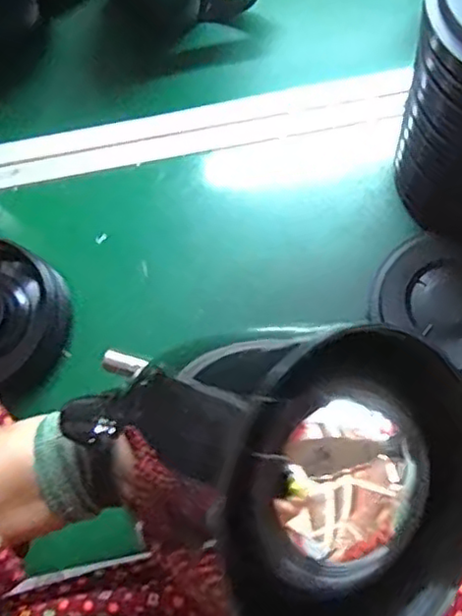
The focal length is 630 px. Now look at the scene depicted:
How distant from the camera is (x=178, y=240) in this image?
0.563 m

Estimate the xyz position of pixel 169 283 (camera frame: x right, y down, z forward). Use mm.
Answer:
(-50, -23, 562)

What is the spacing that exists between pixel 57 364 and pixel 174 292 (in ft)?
0.364

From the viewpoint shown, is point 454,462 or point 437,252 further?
point 437,252

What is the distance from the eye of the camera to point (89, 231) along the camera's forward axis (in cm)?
56.9

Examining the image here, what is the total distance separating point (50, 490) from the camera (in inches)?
15.31

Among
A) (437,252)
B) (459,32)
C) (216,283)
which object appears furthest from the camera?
(216,283)

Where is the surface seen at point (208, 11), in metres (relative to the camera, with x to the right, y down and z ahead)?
(-0.018, -0.278, 0.586)

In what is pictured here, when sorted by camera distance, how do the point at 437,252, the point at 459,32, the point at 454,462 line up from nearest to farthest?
the point at 454,462 < the point at 459,32 < the point at 437,252

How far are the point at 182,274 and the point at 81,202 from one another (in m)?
0.110

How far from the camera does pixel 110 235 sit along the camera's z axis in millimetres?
569

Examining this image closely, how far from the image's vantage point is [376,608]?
266 millimetres

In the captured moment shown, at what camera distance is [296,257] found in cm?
55.5

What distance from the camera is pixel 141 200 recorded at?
0.568 meters

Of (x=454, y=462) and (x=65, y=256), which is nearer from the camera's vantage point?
(x=454, y=462)

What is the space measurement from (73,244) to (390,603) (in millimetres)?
407

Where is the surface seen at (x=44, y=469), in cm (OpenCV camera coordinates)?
(-10.4, 9.2, 38.7)

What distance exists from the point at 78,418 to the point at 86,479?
2.02 inches

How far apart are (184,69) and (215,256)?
0.189 metres

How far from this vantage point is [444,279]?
501mm

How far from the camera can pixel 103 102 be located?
0.615 meters

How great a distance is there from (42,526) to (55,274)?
0.226 m
